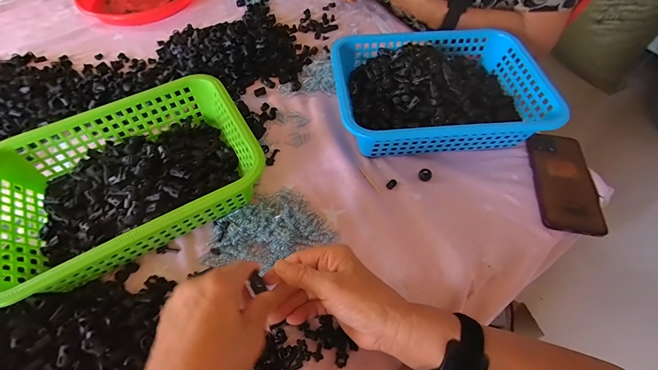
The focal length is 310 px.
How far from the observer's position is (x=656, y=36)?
4.037ft

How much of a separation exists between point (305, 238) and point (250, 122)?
0.712ft

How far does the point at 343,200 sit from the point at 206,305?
23.5cm

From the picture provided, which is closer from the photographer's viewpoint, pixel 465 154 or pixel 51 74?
pixel 465 154

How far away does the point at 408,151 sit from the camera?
0.443 meters

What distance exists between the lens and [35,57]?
23.16 inches

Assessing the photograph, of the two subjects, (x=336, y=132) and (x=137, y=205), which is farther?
(x=336, y=132)

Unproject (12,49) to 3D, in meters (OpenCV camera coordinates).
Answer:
(-0.620, -0.265, 0.605)

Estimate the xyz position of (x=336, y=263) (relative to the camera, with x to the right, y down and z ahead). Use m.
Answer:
(0.007, 0.074, 0.290)

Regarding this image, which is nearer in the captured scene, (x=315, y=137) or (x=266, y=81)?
(x=315, y=137)

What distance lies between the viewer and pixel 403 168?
1.461ft

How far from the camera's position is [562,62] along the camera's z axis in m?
1.384

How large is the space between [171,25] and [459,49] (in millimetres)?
582

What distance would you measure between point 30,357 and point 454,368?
0.384m

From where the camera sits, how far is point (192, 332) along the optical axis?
20.4 centimetres

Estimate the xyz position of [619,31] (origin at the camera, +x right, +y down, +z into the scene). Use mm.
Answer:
(1125, -596, 1197)

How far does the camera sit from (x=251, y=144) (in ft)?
1.195

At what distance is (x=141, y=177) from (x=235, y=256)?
15.3 centimetres

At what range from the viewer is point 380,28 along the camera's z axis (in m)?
0.641

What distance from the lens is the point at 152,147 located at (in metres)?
0.413

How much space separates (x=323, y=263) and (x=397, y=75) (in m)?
0.316

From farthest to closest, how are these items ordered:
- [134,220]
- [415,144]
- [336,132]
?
[336,132] > [415,144] > [134,220]

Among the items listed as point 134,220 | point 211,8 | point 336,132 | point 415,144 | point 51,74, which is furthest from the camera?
point 211,8
